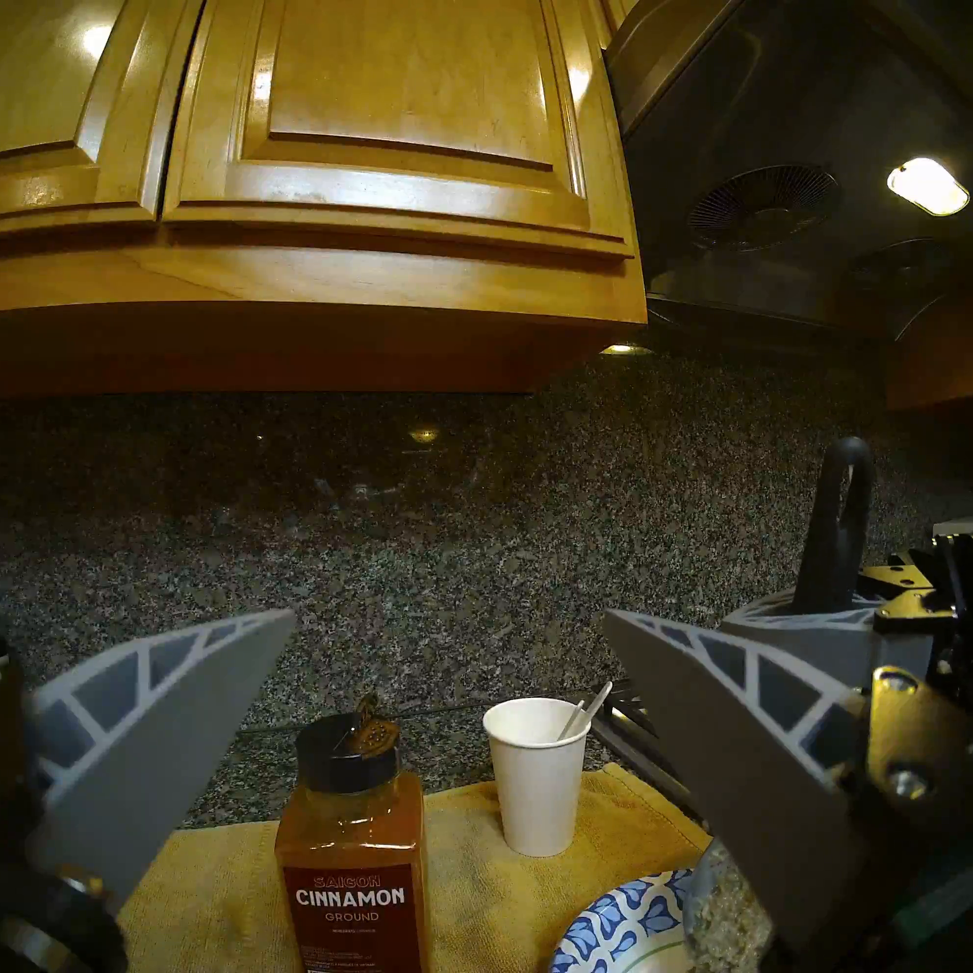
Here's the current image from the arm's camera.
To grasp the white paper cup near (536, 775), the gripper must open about 7 cm.
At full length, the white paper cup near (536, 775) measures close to 13 cm.
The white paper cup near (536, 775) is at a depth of 34 cm.
